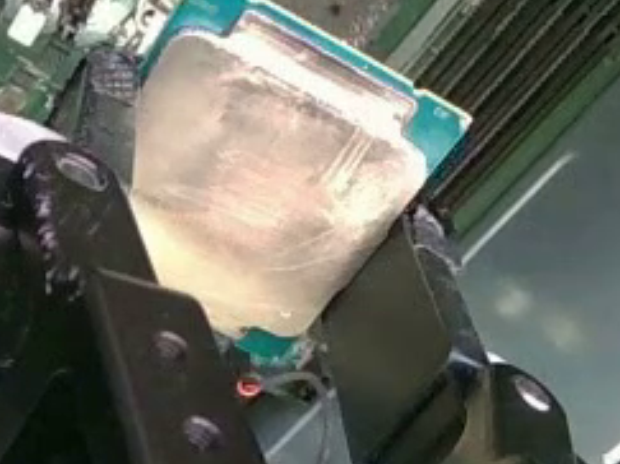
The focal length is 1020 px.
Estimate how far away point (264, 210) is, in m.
0.145
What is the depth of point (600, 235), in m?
0.263
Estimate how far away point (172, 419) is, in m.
0.079
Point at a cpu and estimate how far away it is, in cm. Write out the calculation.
Position in the image: (279, 189)
Opposite edges: (137, 106), (377, 246)
Size in pixels = √((377 − 137)² + (246 − 106)²) = 278 px
Actual size ≈ 4.1 cm
Distance = focal length × actual size ÷ size in pixels = 1020 × 4.1 ÷ 278 = 15.0 cm
